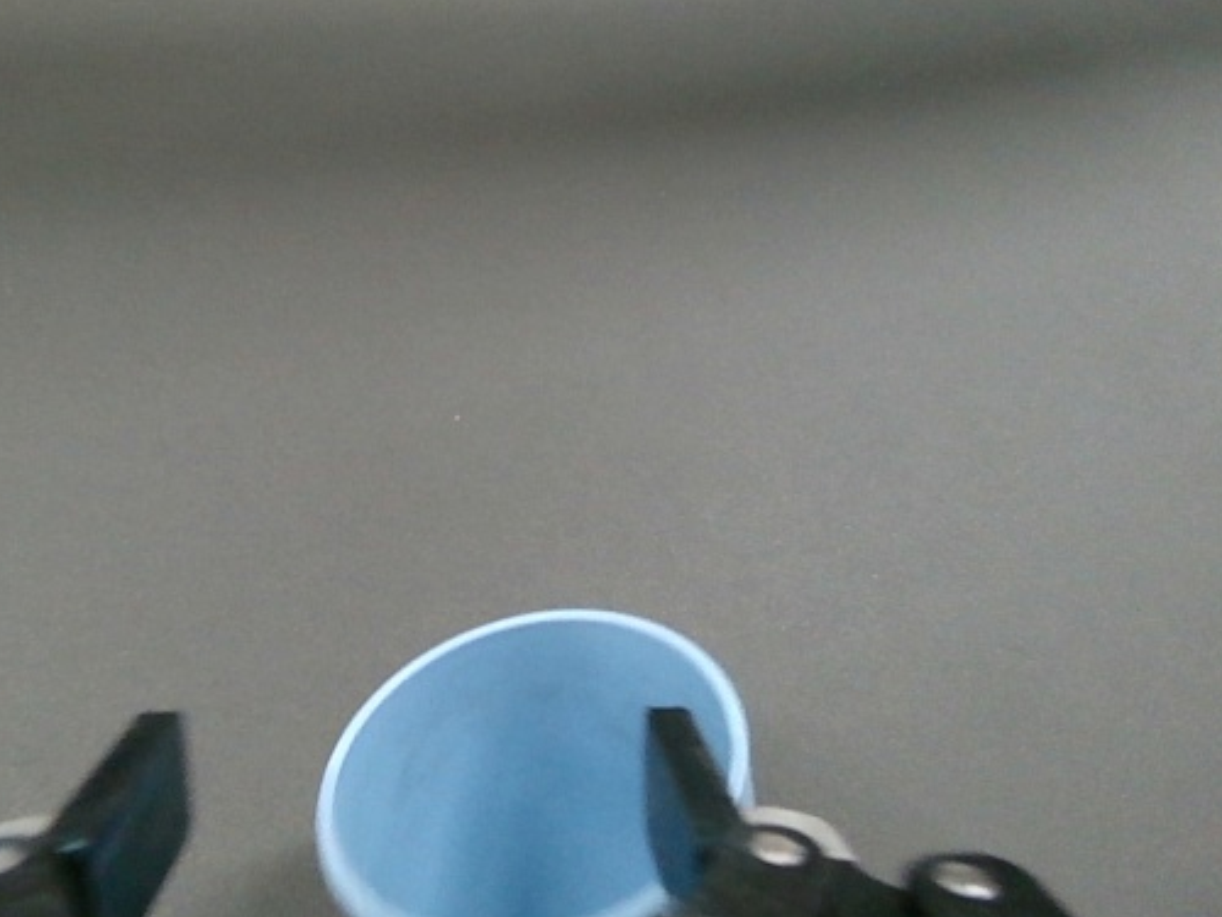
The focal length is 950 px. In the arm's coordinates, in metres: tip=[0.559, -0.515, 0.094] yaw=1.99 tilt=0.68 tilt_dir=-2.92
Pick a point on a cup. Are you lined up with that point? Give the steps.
Cup: pixel (482, 813)
Where the gripper would land if lowered vertically: (403, 820)
Offset right in the image: about 0.019 m
Offset up in the image: about 0.005 m
Image right, in the arm's axes = (cos(yaw), sin(yaw)) = (cos(1.99), sin(1.99)) = (-0.407, 0.913)
Image up, in the arm's axes = (-sin(yaw), cos(yaw)) = (-0.913, -0.407)
Move = offset right * image right + offset up * image up = 0.019 * (-0.407, 0.913) + 0.005 * (-0.913, -0.407) = (-0.012, 0.015) m
New position = tip + move = (0.559, -0.515) + (-0.012, 0.015) = (0.547, -0.500) m
Length of the move = sqrt((-0.012)^2 + 0.015^2) = 0.019 m
Lined up (within 0.02 m)? 0.019 < 0.02, so yes
